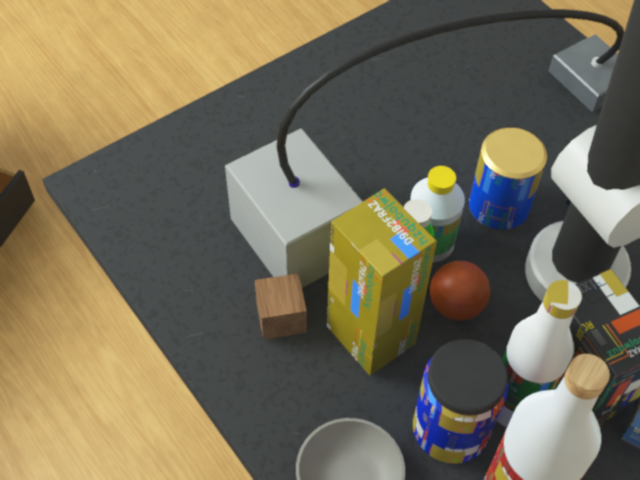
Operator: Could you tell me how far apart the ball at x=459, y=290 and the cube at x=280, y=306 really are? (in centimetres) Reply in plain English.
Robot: It's about 19.5 cm.
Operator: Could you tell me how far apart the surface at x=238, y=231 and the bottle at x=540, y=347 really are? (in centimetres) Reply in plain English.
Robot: It's about 41.8 cm.
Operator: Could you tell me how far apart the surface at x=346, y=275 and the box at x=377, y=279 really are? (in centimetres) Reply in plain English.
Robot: It's about 6.6 cm.
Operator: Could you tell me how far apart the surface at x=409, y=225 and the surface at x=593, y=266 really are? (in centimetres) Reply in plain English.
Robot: It's about 25.8 cm.
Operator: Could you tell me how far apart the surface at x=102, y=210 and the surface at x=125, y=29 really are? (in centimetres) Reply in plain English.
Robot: It's about 136.0 cm.
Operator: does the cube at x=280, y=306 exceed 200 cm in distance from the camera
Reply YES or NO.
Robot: NO.
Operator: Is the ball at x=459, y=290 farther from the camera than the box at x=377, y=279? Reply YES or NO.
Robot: YES.
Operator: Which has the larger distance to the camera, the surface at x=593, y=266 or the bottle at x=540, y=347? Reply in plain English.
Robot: The more distant is the surface at x=593, y=266.
